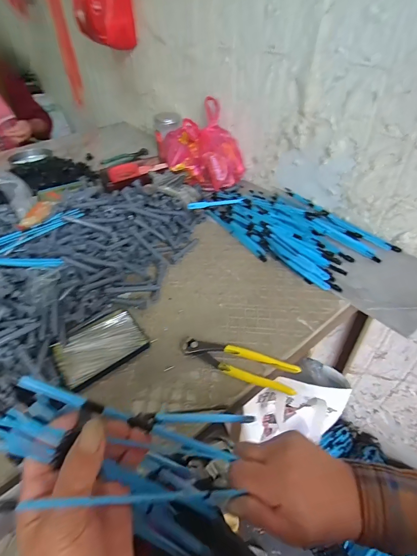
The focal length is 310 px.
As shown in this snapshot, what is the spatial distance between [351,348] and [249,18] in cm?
81.1

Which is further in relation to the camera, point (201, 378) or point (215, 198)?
point (215, 198)

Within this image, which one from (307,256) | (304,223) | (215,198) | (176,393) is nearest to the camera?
(176,393)

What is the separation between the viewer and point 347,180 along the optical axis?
2.056ft

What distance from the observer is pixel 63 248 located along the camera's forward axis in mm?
577

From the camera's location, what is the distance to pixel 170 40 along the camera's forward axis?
0.852 m

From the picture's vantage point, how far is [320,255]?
563 millimetres

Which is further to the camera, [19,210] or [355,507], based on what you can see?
[19,210]

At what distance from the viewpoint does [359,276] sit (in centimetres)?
56.1

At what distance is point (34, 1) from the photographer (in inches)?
55.52

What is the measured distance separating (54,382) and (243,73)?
75.8 centimetres

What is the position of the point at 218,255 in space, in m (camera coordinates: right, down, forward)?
(0.020, -0.046, 0.631)

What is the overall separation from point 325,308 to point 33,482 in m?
0.444

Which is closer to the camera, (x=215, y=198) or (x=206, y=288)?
(x=206, y=288)

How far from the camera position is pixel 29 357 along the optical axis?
44.6 cm

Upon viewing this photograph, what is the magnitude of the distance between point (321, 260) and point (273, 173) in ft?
1.085

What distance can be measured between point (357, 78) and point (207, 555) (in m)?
0.722

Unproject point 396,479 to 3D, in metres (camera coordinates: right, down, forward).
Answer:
(0.162, 0.174, 0.264)

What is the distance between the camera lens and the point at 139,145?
1.132 m

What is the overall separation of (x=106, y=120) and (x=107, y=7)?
1.684 ft

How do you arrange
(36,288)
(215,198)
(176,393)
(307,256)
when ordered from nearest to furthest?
(176,393) < (36,288) < (307,256) < (215,198)

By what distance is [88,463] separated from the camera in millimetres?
191

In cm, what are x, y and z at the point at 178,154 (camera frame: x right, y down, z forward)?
(-7.5, -31.2, 77.3)
